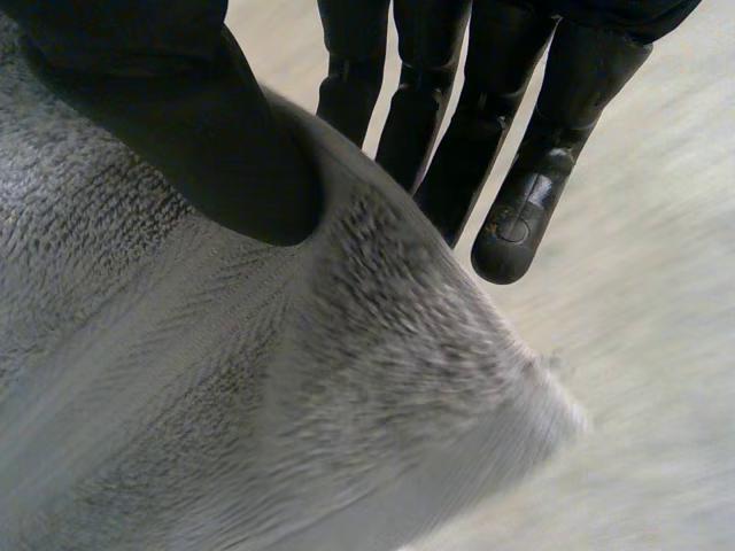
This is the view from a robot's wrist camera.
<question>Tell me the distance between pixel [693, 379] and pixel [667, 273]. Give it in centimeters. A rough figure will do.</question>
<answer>My estimate is 12 centimeters.</answer>
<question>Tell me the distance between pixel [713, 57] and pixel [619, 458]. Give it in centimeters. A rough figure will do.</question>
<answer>My estimate is 48 centimeters.</answer>
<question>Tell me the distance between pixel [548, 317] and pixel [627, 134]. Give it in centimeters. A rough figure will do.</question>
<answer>My estimate is 24 centimeters.</answer>
